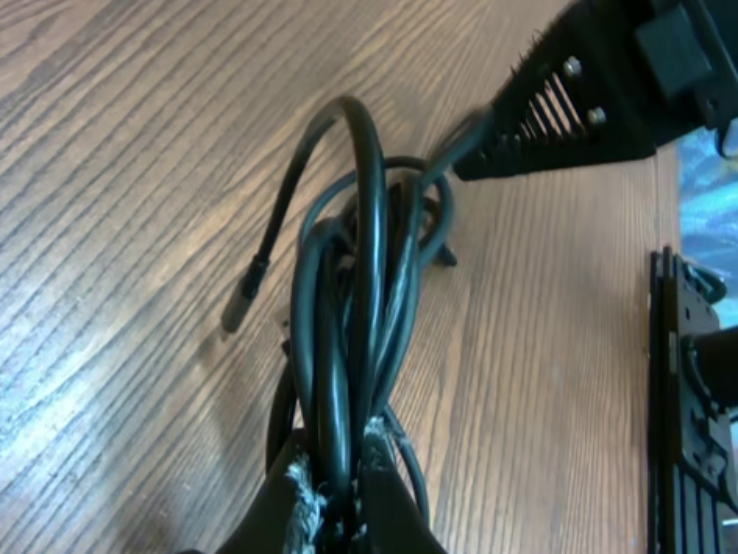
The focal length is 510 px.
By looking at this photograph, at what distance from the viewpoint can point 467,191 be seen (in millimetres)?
397

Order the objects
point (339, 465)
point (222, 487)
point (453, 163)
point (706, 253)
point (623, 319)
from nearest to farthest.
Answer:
point (339, 465), point (222, 487), point (453, 163), point (623, 319), point (706, 253)

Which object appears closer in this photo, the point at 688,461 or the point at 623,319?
the point at 688,461

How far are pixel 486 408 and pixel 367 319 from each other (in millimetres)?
248

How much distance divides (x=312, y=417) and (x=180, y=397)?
14.6cm

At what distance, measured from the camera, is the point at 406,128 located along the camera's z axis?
1.258 ft

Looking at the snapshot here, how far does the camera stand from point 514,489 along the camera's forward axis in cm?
30.4

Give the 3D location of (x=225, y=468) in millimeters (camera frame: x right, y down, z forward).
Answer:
(-61, 81, 211)

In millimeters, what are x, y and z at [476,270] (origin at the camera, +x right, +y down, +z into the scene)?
(76, -4, 365)

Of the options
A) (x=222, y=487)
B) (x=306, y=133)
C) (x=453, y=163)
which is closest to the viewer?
(x=222, y=487)

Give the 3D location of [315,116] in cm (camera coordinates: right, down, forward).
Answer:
(-3.3, -10.0, 31.4)

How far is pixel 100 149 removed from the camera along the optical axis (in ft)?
0.77

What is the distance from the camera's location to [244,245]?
260 mm

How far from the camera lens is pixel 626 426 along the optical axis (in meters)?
0.40

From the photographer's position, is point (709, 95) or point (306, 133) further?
point (306, 133)

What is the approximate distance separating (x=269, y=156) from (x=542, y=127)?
15.1 centimetres

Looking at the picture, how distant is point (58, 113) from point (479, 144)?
19.6cm

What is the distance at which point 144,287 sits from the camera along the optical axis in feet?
0.72

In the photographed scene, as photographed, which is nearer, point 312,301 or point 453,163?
point 312,301

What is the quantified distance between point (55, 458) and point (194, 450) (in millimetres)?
51

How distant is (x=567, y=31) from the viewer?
19.8 centimetres

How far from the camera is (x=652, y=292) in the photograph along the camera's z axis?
1.676 ft

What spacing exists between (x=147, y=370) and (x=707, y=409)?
1.392 feet
